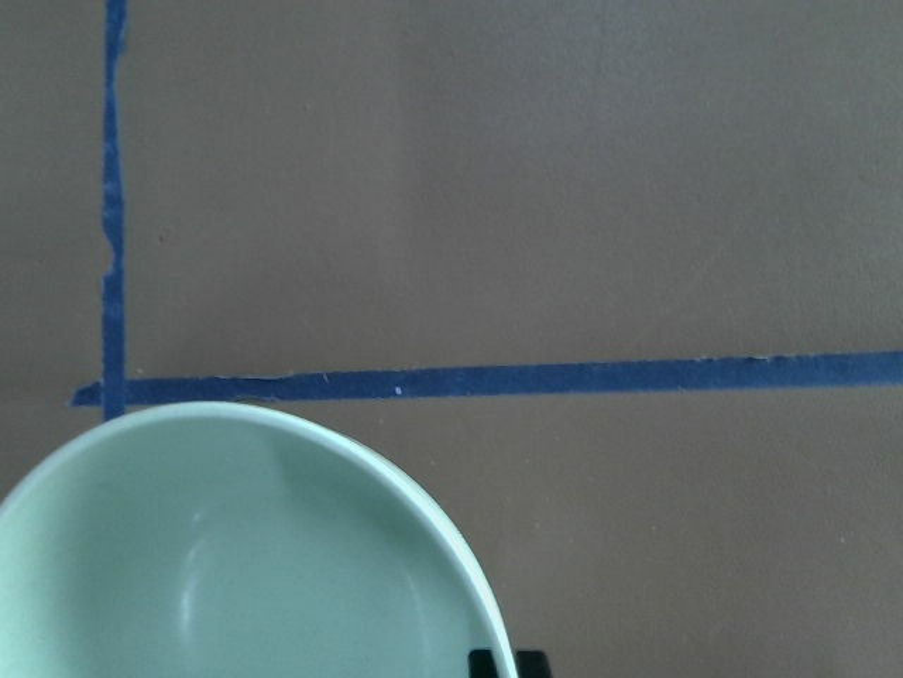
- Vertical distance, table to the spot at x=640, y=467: 0.0 inches.
